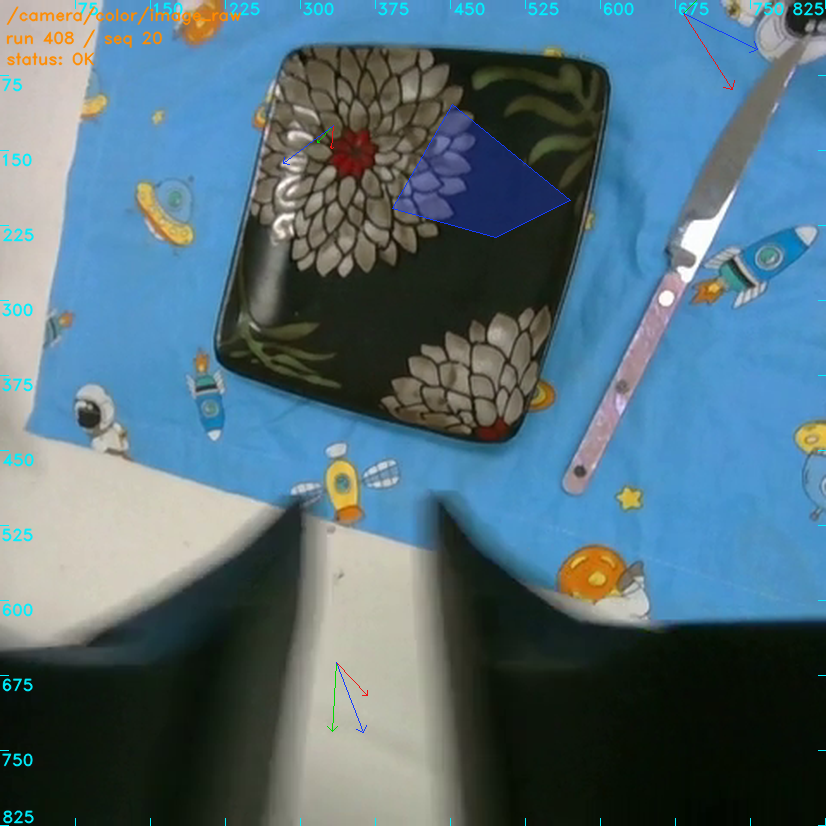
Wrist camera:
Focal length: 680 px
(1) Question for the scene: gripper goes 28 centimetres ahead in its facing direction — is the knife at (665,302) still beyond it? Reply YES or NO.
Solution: NO
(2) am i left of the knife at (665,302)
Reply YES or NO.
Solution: YES
